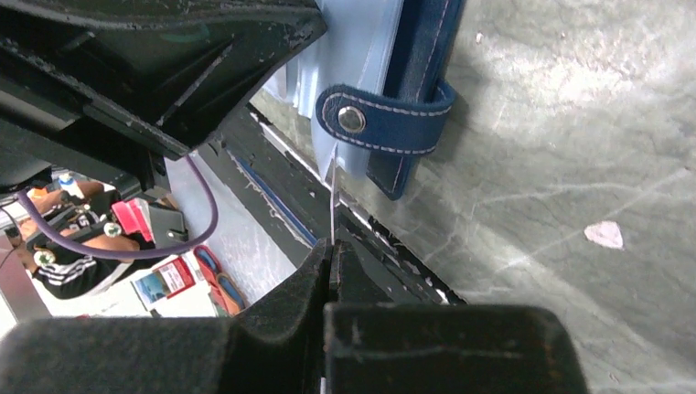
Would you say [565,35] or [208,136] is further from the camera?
[208,136]

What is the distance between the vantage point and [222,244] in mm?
544

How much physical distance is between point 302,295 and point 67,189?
146.8 cm

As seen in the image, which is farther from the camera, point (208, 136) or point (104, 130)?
point (208, 136)

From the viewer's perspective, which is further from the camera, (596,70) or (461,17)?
(461,17)

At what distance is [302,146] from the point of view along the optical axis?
243 mm

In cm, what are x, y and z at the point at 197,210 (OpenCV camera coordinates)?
(-23.3, 2.1, 61.5)

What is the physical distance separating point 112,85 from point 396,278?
15.7 cm

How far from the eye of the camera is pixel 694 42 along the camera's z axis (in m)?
0.081

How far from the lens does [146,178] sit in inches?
6.19

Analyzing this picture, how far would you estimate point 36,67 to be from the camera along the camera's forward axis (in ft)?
0.375

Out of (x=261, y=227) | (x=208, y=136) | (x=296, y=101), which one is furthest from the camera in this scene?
(x=261, y=227)

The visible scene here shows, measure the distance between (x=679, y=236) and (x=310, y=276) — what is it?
0.094 meters

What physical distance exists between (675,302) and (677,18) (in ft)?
0.237

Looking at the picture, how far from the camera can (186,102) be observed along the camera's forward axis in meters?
0.159

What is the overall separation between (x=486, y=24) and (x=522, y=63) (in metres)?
0.016

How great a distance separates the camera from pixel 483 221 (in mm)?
149

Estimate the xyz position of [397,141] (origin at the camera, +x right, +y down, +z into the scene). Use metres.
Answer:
(0.016, -0.019, 0.132)

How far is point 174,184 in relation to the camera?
68.0 cm

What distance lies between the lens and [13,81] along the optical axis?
10.7cm

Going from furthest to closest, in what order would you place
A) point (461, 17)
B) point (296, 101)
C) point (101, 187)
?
point (101, 187) > point (296, 101) > point (461, 17)

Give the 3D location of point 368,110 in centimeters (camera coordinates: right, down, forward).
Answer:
(0.6, -2.8, 12.6)

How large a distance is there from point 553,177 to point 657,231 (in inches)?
1.15
